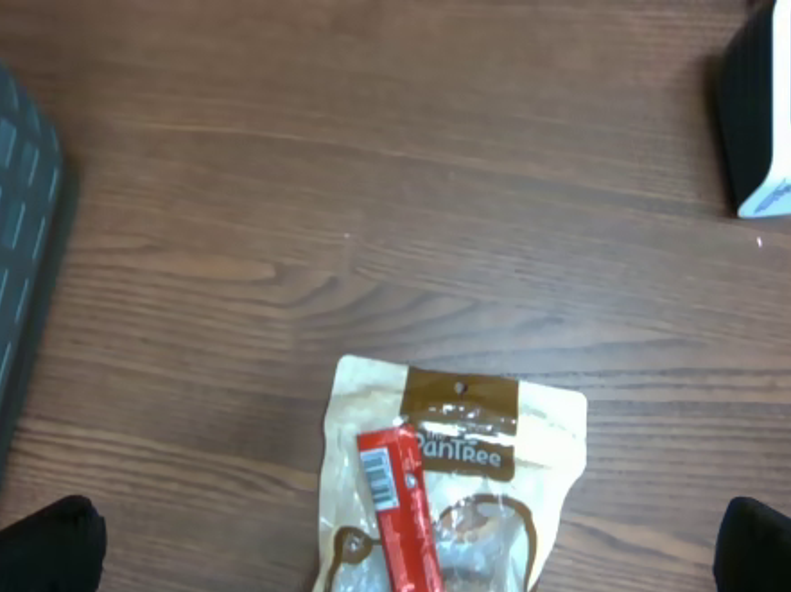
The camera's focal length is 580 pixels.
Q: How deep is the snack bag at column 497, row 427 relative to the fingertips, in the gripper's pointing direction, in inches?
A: 8.2
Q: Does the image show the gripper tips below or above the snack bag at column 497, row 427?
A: below
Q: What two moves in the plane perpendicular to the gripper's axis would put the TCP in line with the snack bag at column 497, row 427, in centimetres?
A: 5.6 to the right and 13.2 down
